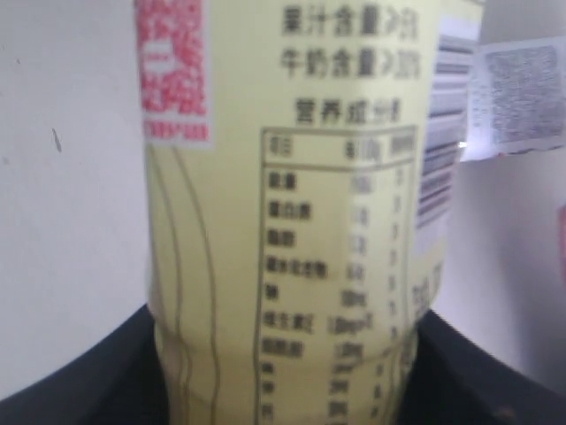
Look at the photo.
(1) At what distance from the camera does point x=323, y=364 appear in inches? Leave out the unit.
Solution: 2.5
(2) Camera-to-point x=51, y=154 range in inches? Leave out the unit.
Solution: 10.5
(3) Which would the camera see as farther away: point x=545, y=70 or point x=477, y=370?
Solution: point x=545, y=70
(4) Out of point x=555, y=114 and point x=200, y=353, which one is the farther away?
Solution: point x=555, y=114
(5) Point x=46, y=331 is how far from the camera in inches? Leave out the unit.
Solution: 10.9
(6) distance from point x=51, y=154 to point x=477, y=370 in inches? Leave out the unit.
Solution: 10.4
